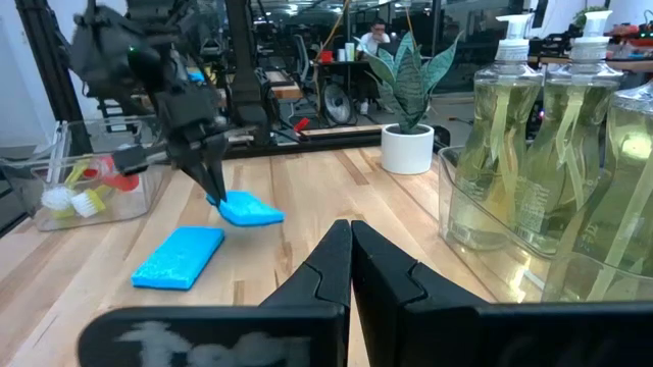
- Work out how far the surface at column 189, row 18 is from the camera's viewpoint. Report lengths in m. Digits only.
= 0.387
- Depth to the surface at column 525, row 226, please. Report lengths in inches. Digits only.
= 14.6
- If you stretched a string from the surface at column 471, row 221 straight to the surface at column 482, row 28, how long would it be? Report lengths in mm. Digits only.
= 5048
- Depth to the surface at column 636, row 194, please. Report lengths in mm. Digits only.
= 207
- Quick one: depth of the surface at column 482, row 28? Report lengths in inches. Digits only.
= 176.6
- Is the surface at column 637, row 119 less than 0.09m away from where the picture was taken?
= No
